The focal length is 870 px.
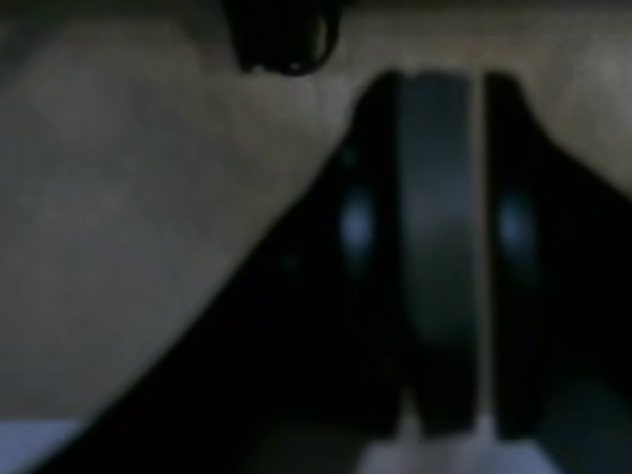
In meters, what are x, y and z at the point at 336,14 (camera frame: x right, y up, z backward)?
(0.019, 0.182, -0.709)

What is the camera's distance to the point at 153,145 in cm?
84.7

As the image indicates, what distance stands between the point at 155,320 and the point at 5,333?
0.570 feet

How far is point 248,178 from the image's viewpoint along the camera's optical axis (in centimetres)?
86.5

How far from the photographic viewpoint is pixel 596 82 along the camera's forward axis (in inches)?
28.97

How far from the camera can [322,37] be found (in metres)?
0.726

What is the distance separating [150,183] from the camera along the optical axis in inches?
34.81

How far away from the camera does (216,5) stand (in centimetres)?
73.2

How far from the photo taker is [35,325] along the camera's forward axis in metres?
1.054

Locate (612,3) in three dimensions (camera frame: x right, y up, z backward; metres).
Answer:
(0.246, 0.194, -0.681)

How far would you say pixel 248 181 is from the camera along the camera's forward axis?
34.18 inches

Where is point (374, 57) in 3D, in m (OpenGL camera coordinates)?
(0.053, 0.156, -0.748)

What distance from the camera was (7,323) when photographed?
105.8cm
